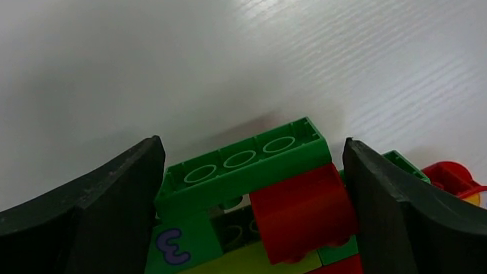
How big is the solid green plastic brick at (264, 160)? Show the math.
Actual span ≈ 6.0 cm
Opposite edges: (155, 200), (323, 139)
Apparent span = √((323 − 155)² + (200 − 139)²) = 179 px
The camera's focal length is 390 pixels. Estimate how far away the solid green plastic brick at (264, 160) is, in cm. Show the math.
Distance from the camera = focal length × actual span / apparent span = 390 × 6.0 / 179 = 13.1 cm
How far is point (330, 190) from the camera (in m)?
0.127
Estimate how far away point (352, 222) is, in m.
0.127
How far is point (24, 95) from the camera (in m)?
0.175
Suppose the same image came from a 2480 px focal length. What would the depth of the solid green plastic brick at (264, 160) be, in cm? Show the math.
Distance from the camera = focal length × actual span / apparent span = 2480 × 6.0 / 179 = 83.1 cm
